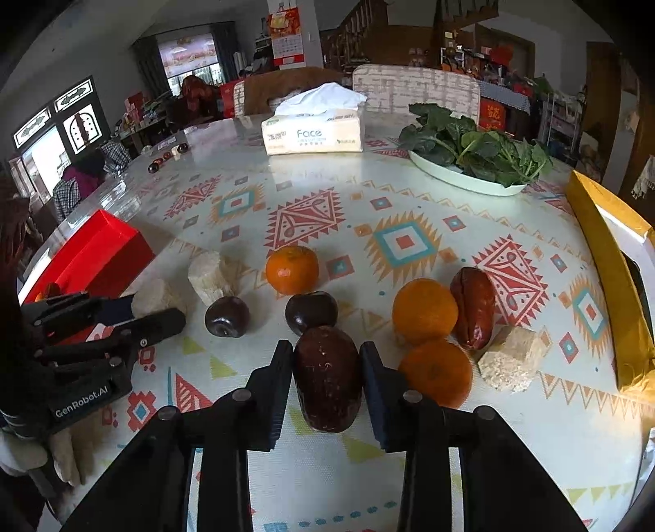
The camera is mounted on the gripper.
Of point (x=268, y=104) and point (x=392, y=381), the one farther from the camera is point (x=268, y=104).
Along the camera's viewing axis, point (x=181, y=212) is 270 millimetres out.
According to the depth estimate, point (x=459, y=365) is 93 millimetres from the camera.
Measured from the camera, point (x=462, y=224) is 195 millimetres away.
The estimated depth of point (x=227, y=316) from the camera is 137 millimetres.
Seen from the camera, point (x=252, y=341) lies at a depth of 148 millimetres.
